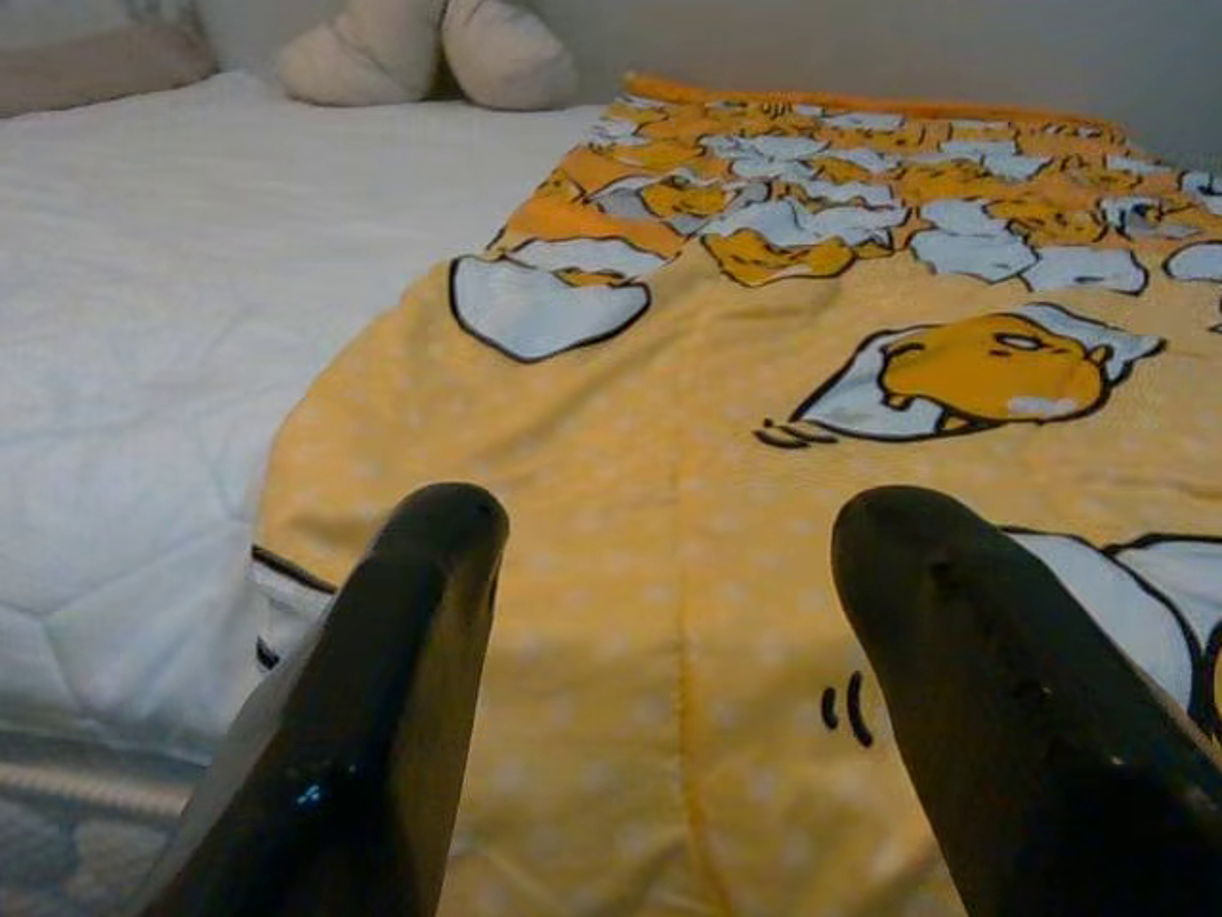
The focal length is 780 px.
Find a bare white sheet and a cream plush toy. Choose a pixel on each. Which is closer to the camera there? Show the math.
Bare white sheet: at (201, 237), depth ≈ 64.9 cm
Cream plush toy: at (375, 56), depth ≈ 117.1 cm
Compare the depths: 64.9 < 117.1
Closer: bare white sheet
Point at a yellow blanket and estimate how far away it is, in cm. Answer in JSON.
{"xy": [766, 306], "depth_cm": 51.5}
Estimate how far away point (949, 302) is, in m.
0.536
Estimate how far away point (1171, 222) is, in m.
0.728
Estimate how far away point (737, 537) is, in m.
0.318
